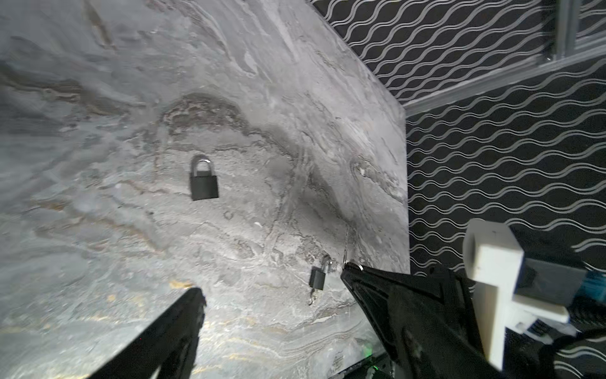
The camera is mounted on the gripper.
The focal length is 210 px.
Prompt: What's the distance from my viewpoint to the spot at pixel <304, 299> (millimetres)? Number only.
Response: 371

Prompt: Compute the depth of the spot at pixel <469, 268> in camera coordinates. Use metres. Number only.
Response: 0.142

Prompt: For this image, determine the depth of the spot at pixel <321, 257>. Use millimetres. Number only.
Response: 412

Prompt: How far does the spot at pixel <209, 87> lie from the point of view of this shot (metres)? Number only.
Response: 0.297

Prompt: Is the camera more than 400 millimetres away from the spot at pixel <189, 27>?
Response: No

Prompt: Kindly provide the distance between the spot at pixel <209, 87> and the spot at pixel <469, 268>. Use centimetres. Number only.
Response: 33.4

